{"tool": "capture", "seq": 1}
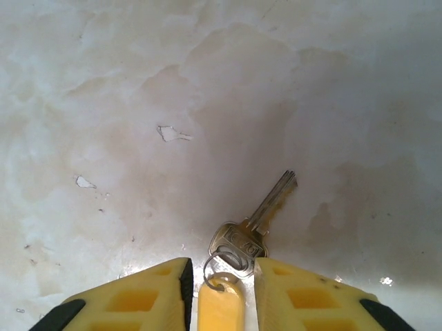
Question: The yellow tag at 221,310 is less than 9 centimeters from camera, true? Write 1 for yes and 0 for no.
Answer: 0

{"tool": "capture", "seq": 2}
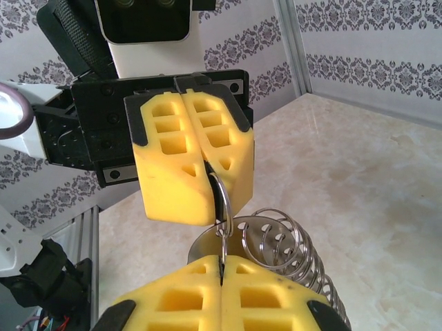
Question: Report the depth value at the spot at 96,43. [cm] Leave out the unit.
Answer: 18.9

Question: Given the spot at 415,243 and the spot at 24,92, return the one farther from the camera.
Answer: spot at 415,243

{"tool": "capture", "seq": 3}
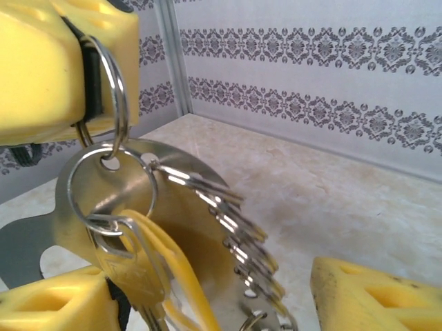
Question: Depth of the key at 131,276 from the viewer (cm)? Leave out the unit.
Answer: 7.1

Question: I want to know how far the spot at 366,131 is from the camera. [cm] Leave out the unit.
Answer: 54.0

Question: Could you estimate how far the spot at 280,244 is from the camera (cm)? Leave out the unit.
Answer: 39.7

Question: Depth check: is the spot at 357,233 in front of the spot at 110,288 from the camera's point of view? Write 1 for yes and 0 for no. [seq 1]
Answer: 0

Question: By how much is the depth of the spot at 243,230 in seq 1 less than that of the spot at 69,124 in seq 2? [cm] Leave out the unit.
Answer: 10.6

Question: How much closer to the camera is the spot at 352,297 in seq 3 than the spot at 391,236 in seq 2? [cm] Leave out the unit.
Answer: 31.7

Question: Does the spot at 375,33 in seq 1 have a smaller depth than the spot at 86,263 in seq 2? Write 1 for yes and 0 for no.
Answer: 1

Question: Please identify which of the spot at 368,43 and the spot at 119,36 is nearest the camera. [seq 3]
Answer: spot at 119,36

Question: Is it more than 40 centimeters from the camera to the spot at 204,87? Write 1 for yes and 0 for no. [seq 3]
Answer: 1

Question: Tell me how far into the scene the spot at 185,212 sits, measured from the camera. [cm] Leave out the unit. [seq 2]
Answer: 10.1

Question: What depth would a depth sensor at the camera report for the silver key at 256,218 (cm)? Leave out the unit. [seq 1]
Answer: 11.9

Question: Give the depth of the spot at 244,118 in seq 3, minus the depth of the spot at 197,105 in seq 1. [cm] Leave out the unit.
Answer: 63.9

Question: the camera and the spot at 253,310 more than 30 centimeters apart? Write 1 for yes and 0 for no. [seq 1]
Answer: 0

